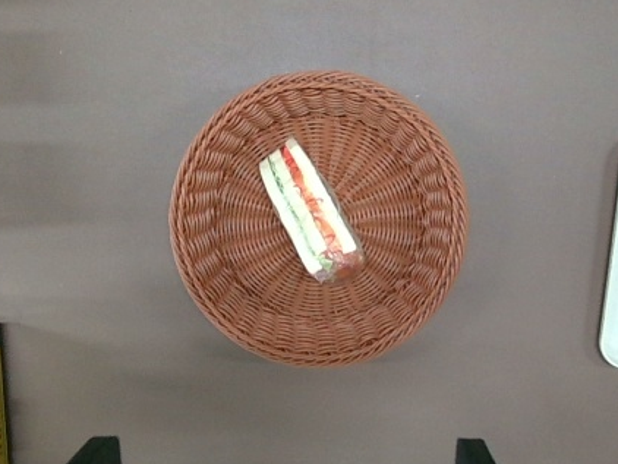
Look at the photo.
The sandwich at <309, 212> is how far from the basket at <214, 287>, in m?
0.144
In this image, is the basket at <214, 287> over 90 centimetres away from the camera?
Nope
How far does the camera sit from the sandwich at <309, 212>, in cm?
51.3
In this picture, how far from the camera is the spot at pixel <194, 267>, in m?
0.573
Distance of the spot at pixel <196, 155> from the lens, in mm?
552
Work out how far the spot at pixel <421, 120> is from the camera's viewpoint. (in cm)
54.3
